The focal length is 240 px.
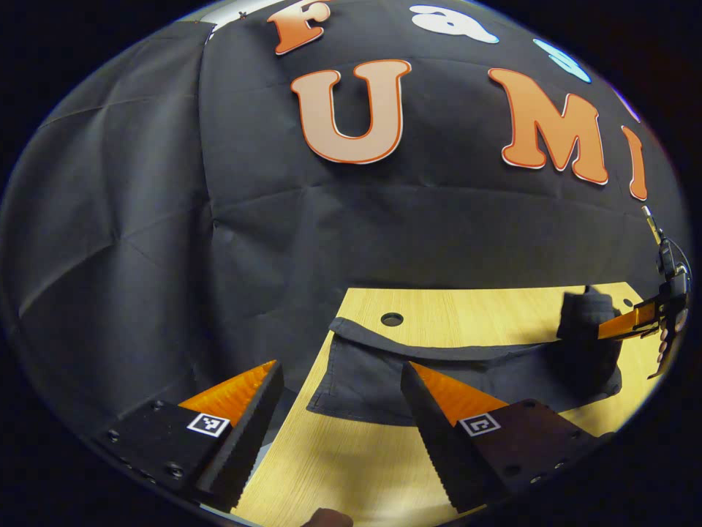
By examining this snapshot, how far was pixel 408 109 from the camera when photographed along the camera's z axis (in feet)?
1.227

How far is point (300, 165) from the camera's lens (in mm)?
528

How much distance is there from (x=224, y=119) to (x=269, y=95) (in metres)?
0.140

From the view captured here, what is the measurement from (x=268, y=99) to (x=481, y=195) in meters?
0.584

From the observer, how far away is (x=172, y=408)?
0.057 metres

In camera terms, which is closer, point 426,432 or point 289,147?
point 426,432

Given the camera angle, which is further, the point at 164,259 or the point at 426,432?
the point at 164,259

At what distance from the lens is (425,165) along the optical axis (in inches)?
17.10

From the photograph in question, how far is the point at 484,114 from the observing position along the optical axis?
0.319 metres

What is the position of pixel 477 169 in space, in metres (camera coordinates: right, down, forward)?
(0.267, -0.223, 0.401)

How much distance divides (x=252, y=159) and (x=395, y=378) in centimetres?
63.8

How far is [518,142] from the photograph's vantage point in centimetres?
33.1

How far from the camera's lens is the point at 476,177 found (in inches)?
16.27

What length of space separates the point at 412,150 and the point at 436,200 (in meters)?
0.132

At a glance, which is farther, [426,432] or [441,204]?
[441,204]

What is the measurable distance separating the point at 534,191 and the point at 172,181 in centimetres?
84.2

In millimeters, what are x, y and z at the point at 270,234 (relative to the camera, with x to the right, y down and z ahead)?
(-218, -90, 603)

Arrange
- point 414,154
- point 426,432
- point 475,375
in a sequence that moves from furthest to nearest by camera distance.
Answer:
point 414,154 > point 475,375 > point 426,432

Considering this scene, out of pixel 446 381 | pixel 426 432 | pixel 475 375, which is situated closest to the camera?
pixel 426 432

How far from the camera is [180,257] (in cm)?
44.9

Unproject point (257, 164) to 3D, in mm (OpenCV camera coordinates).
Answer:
(-239, -291, 518)

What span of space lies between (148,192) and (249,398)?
53.5cm

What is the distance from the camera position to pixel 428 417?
8.3cm
